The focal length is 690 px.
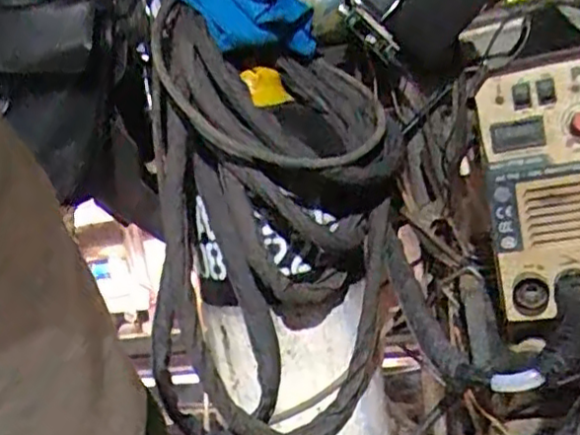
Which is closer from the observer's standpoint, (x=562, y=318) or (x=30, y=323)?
(x=30, y=323)

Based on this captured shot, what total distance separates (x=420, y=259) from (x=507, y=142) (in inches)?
10.37

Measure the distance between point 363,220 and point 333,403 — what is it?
0.729 feet

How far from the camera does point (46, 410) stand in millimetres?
235

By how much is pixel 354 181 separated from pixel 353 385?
0.837ft

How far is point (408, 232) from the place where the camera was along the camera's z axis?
86.2 centimetres

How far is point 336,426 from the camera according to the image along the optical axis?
0.801m

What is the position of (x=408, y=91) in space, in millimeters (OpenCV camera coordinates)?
(143, -152, 840)

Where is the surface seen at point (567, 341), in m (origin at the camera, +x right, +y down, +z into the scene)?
(0.270, 0.121, 0.675)

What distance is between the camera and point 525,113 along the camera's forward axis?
2.044 ft

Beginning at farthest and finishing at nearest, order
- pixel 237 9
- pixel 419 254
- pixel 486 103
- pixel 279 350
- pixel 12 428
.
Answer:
pixel 419 254 > pixel 279 350 > pixel 237 9 > pixel 486 103 > pixel 12 428

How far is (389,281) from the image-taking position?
2.506 feet

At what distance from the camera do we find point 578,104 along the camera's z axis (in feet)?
2.173

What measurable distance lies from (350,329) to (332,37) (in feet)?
1.266

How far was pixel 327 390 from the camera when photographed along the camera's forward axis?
2.638ft

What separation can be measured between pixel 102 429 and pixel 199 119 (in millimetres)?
471

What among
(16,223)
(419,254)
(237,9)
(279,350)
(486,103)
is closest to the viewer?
(16,223)

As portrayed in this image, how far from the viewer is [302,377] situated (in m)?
0.792

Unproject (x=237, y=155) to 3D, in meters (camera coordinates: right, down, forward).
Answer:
(-0.051, -0.060, 0.665)

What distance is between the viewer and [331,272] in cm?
77.6

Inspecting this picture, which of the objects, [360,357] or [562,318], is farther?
[360,357]

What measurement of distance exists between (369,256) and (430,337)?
0.159m
